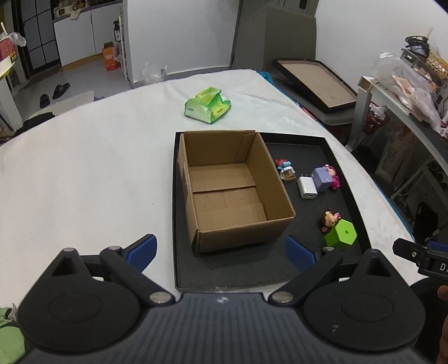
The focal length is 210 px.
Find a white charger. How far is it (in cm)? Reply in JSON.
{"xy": [307, 187], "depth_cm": 44.7}
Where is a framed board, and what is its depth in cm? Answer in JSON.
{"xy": [316, 84], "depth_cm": 83.8}
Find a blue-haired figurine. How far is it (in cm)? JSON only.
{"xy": [286, 169], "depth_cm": 46.7}
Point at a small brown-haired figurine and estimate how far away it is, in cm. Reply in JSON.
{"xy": [329, 220], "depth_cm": 39.3}
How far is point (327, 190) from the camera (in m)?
0.475
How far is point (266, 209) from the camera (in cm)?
39.7
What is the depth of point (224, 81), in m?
0.745
